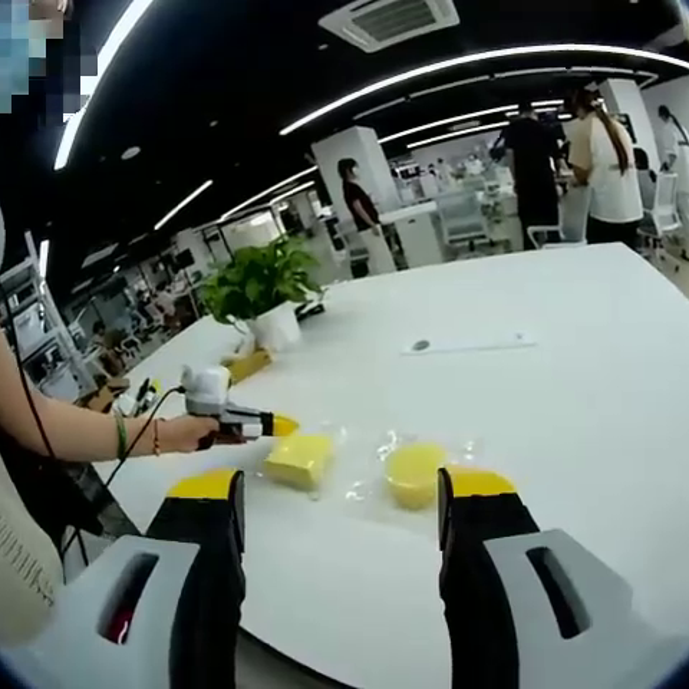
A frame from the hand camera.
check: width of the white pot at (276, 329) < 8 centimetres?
No
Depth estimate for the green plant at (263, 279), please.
Approximately 31.7 inches.
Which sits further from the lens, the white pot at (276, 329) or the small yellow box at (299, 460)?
The white pot.
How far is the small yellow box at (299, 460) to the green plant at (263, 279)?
It comes to 21.5 inches.
